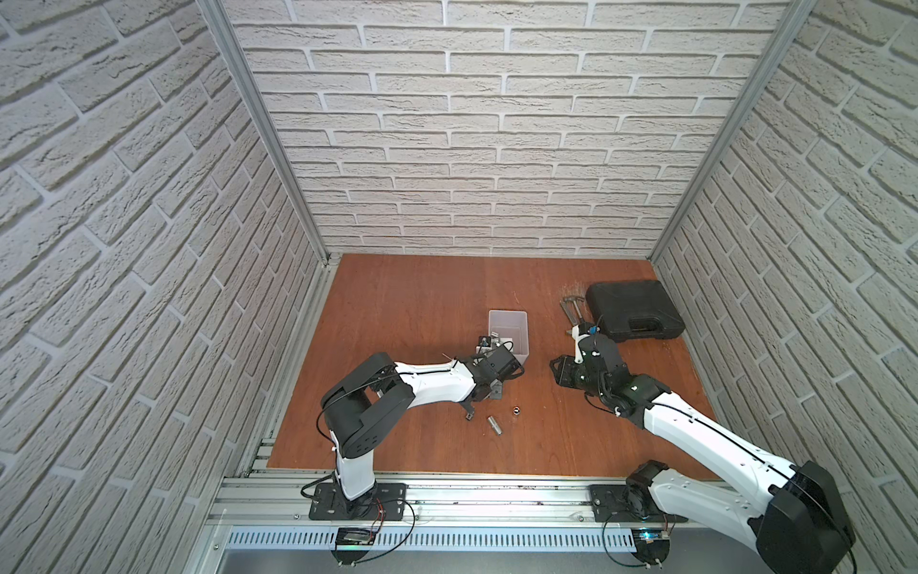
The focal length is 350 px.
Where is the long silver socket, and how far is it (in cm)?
(492, 422), 86.0 cm
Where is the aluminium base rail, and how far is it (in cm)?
(514, 515), 74.8 cm
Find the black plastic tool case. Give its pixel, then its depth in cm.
(619, 310), 101.4 cm
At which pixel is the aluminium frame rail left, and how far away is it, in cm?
(199, 548), 70.8 cm
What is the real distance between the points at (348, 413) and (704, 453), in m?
0.505
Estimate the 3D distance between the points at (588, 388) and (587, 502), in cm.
28.6
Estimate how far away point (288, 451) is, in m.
0.825
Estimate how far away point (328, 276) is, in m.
1.198
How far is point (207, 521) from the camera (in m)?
0.734
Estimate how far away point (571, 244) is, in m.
1.228
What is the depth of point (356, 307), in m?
1.102
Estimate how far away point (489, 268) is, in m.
1.207
